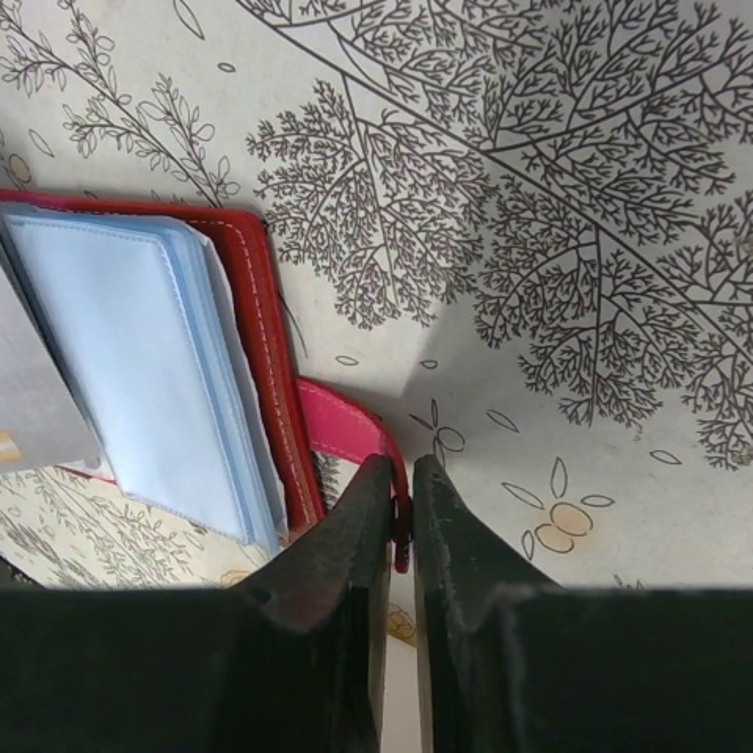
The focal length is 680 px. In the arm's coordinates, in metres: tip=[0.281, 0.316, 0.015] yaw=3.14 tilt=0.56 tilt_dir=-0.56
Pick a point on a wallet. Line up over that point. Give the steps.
Wallet: pixel (314, 419)
Spot straight below the gripper: (424, 440)
Offset right in the picture ≈ -0.029 m
Offset up in the picture ≈ -0.002 m
Picture right, in the arm's axes = (cos(yaw), sin(yaw)) = (cos(3.14), sin(3.14)) = (-1.000, 0.002)
Picture up, in the arm's axes = (-sin(yaw), cos(yaw)) = (-0.002, -1.000)
Move = offset right × picture right + offset up × picture up = -0.029 × (-1.000, 0.002) + (-0.002) × (-0.002, -1.000) = (0.029, 0.002) m
Goal = tip + move = (0.281, 0.316) + (0.029, 0.002) = (0.310, 0.318) m
Distance to move = √(0.029² + 0.002²) = 0.029 m
Lined up to begin with (within 0.02 m)? 0.029 ≥ 0.02, so no
